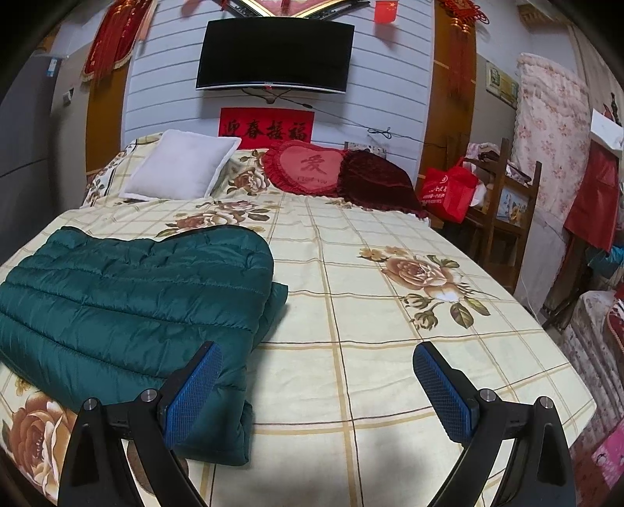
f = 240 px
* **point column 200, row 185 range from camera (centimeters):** 78
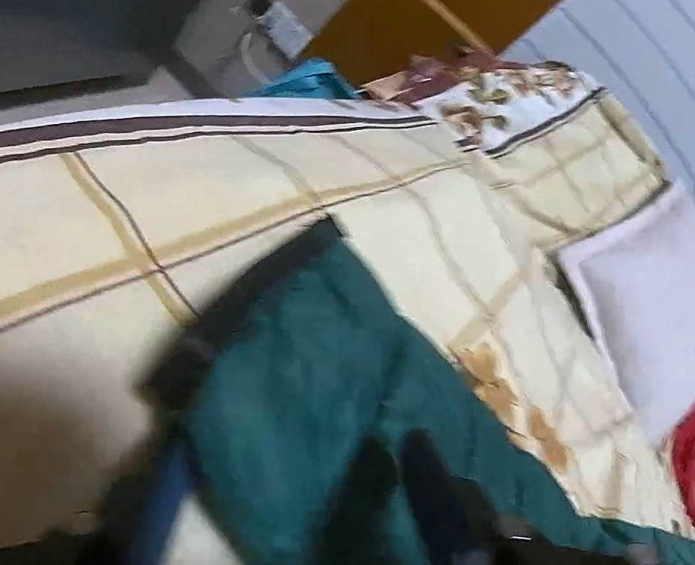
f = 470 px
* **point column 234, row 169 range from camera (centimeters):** 16
